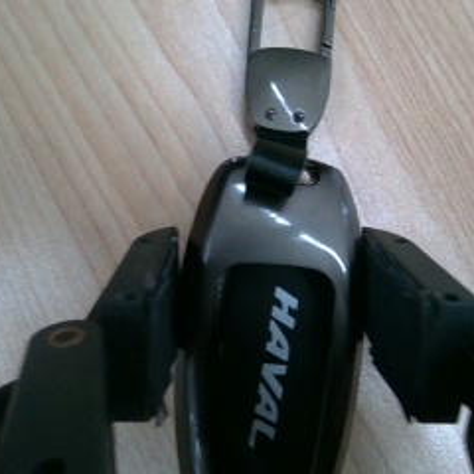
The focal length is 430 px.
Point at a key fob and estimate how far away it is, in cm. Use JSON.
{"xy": [265, 378], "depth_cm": 8.0}
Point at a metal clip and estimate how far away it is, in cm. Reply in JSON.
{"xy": [289, 74], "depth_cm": 10.3}
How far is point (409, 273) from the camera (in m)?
0.073
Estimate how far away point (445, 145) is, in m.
0.110
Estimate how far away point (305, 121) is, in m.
0.101
